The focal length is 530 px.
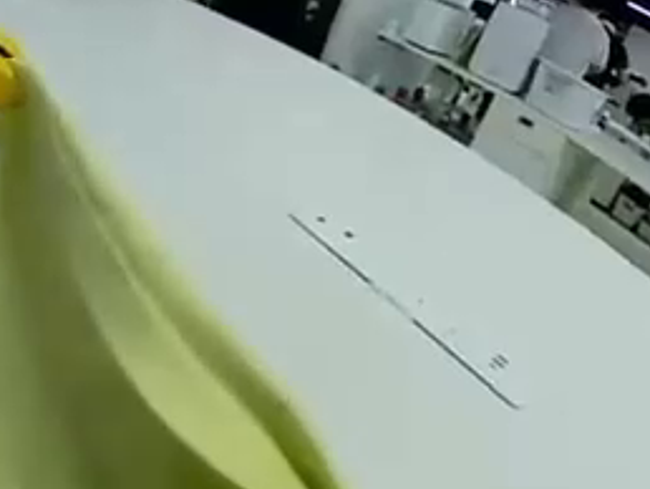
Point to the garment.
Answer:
(79, 391)

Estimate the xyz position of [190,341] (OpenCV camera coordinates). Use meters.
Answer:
(-0.040, 0.028, 0.152)

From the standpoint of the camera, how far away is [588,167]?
8.072ft

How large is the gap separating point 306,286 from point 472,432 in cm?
18.1

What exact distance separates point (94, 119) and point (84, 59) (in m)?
0.273

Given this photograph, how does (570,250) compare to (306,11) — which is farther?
(306,11)

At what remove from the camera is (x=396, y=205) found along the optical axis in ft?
2.150

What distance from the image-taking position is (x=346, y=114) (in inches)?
37.03

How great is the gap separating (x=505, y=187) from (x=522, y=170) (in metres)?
1.425

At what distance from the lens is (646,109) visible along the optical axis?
14.843 ft

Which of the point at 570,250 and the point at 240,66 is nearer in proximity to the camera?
the point at 570,250

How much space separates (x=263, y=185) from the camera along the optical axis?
1.909 ft

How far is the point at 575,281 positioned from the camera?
66.7 cm

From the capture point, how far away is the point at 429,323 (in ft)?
1.506

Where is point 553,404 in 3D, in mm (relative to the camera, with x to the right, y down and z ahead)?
(198, 136, 418)

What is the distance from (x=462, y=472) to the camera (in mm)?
321

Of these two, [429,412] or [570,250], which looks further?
[570,250]

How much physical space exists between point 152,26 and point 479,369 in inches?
41.76
